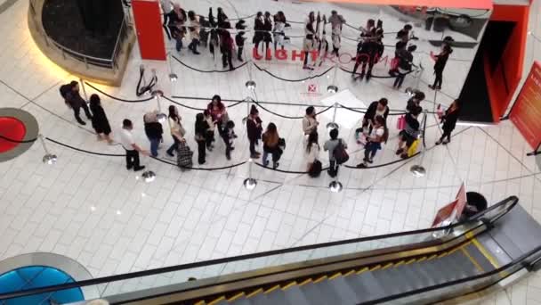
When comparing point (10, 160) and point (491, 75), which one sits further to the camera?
point (491, 75)

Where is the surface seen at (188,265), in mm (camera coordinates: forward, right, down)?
(7008, -1106, 1512)

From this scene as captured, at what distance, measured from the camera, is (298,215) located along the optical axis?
33.0 ft

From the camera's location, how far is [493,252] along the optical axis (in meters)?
9.29

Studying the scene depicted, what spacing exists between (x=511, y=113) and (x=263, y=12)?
20.3 feet

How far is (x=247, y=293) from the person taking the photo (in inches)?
307

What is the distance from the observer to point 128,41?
43.8ft

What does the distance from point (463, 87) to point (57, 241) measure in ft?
31.9

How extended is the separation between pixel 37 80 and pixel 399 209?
8.85 m

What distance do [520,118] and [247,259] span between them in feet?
25.7

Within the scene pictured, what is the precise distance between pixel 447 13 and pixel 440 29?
45 centimetres

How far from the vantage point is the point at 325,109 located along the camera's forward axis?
12.1 meters

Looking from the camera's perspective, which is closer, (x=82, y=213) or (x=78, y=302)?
(x=78, y=302)

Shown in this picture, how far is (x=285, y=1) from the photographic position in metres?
11.1

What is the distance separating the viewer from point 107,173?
416 inches

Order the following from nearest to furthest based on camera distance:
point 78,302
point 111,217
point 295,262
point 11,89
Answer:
point 78,302 → point 295,262 → point 111,217 → point 11,89

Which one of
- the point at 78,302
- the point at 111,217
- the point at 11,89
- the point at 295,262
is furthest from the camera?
the point at 11,89

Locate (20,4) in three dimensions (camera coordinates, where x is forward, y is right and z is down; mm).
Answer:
(14508, -6943, -4097)

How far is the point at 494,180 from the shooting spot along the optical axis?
35.9 feet

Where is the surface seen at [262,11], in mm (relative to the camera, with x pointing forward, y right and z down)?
(11648, -189, -3150)

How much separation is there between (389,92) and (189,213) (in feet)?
18.9

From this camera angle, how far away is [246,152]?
36.7 ft

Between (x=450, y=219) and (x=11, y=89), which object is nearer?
(x=450, y=219)
